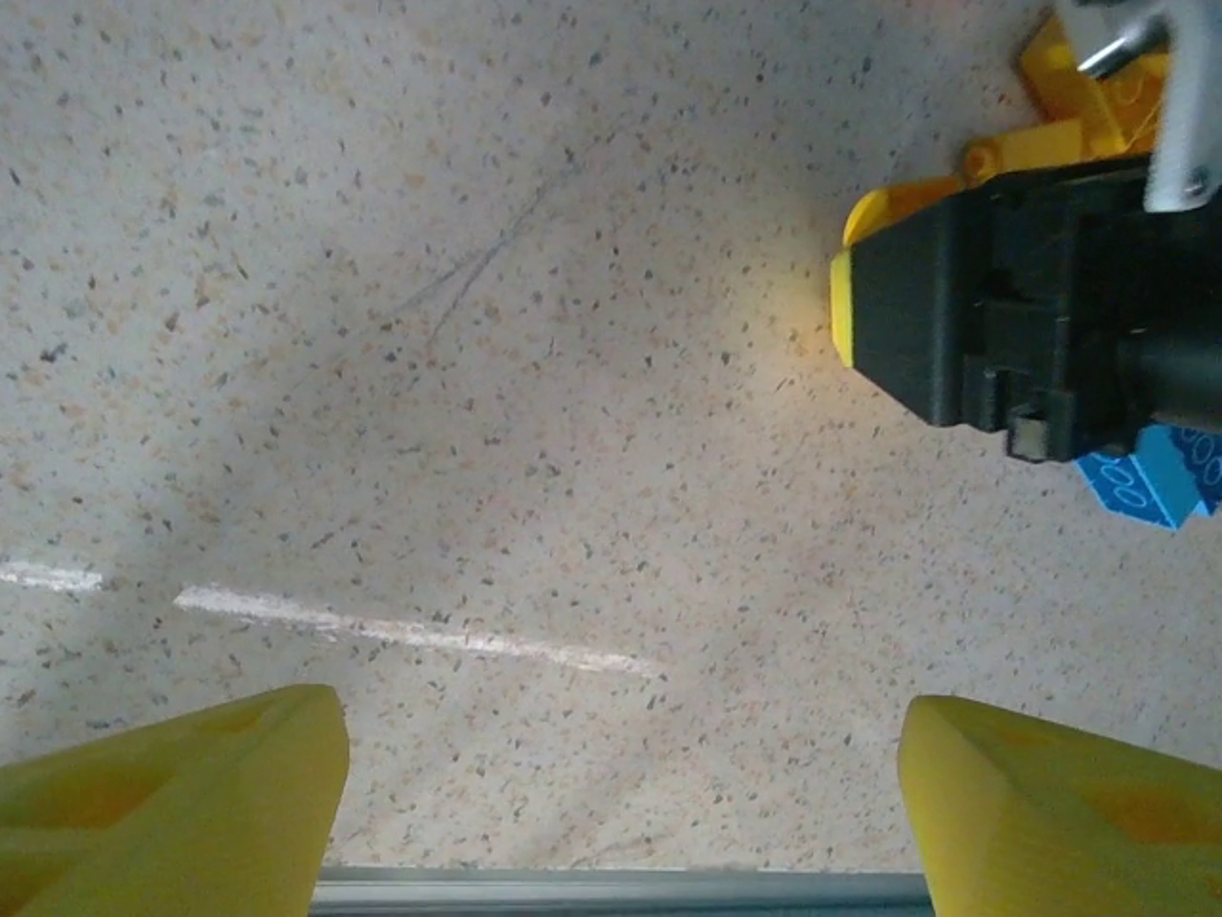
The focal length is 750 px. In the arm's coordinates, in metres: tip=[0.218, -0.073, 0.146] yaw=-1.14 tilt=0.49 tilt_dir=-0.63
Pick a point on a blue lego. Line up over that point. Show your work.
Blue lego: at (1146, 478)
Spot straight below the gripper: (423, 474)
Error right in the picture ≈ 0.278 m
Error up in the picture ≈ -0.024 m
Picture right, in the arm's axes = (cos(yaw), sin(yaw)) = (cos(-1.14), sin(-1.14)) = (0.418, -0.909)
Picture up, in the arm's axes = (-sin(yaw), cos(yaw)) = (0.909, 0.418)
Move = error right * picture right + error up * picture up = 0.278 * (0.418, -0.909) + (-0.024) * (0.909, 0.418) = (0.094, -0.263) m
New position = tip + move = (0.218, -0.073) + (0.094, -0.263) = (0.312, -0.336) m
Distance to move = sqrt(0.094^2 + (-0.263)^2) = 0.279 m
Lined up before the move (within 0.02 m)? 0.279 >= 0.02, so no
